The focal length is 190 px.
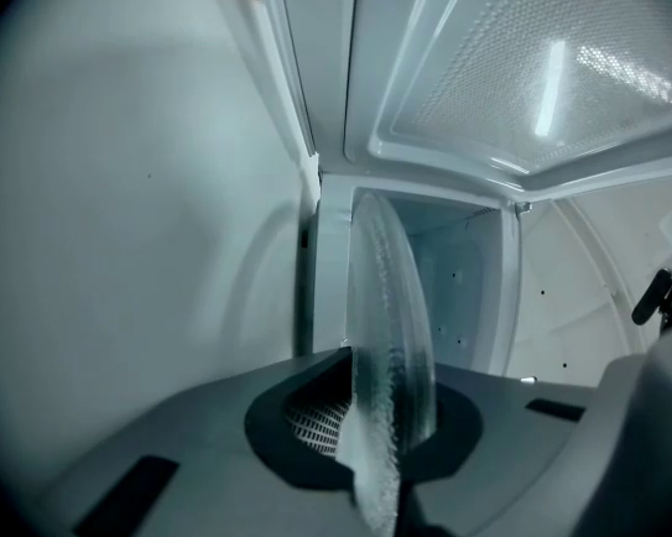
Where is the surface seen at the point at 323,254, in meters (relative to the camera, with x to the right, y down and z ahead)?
(-0.011, -0.012, 0.159)

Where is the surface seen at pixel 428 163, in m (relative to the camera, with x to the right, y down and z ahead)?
(0.067, -0.077, 0.114)

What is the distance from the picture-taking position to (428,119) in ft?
0.263

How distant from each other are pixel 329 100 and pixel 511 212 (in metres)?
0.234

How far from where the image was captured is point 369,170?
0.453ft

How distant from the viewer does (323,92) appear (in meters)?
0.060

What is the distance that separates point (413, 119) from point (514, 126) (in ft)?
0.209

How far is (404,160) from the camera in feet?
0.374

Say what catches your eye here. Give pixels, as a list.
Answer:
- plate (386, 333)

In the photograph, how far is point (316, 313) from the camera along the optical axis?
0.161 metres

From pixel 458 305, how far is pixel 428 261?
0.127 metres

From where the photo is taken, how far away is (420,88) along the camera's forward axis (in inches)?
2.36

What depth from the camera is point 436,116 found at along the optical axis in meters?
0.077

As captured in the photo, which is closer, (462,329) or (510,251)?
(510,251)

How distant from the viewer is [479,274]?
207 mm

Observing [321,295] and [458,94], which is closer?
[458,94]

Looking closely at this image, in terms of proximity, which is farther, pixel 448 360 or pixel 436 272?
pixel 436 272

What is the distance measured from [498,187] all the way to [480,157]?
4.8 cm
